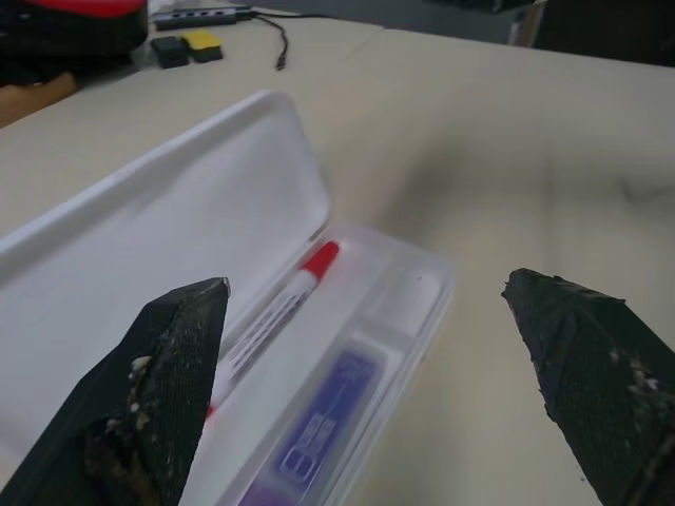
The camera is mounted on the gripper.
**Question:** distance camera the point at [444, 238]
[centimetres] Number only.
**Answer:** 28.2

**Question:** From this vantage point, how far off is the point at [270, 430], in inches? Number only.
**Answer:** 7.3

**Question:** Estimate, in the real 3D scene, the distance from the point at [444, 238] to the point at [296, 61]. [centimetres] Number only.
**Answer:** 34.5

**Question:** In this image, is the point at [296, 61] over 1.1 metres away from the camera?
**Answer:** nope

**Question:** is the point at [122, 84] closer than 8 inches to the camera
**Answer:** nope

